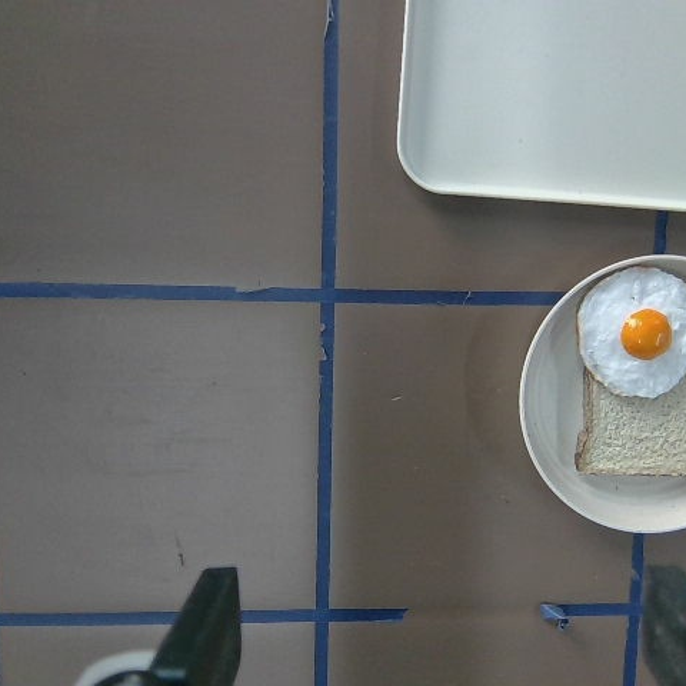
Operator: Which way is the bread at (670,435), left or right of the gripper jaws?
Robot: That's right.
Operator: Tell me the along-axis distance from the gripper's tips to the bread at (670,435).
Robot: Roughly 31.5 centimeters.
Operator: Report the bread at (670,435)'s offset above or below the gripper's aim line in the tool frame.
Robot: Move 4.3 centimeters down.
